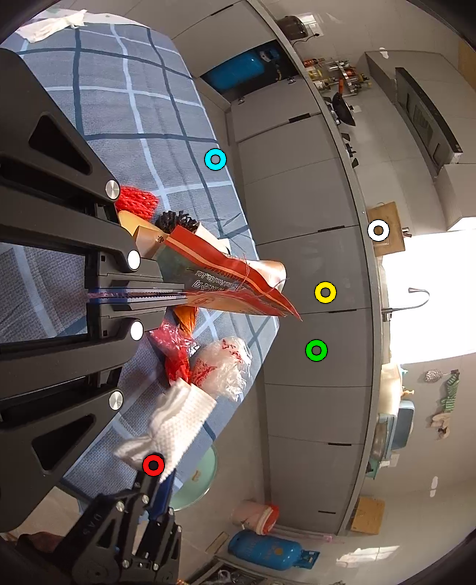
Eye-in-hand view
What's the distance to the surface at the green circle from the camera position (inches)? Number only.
44.9
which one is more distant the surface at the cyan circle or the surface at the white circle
surface at the white circle
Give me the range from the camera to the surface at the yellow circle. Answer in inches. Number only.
44.0
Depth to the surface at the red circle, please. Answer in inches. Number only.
5.2
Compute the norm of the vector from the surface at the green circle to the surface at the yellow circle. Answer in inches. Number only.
12.3
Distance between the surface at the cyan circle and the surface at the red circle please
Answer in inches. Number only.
19.6
